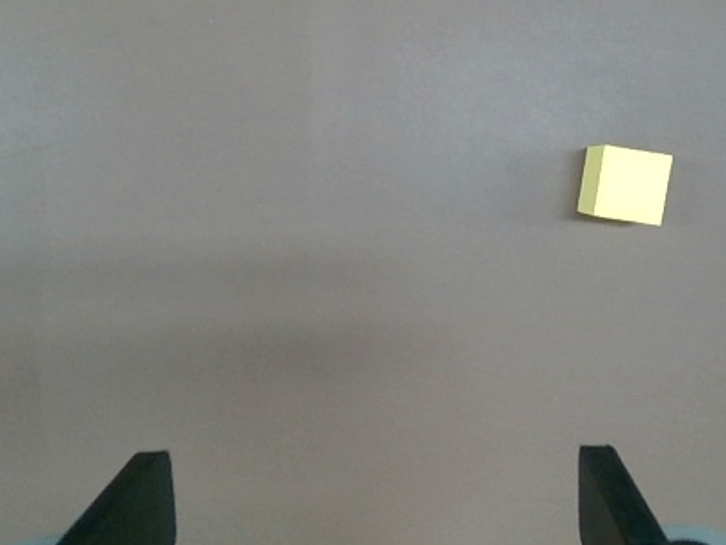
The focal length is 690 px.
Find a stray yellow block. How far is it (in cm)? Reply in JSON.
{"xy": [625, 180], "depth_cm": 59.0}
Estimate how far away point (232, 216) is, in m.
0.647
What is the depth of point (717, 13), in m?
0.638
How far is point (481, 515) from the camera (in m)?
0.675
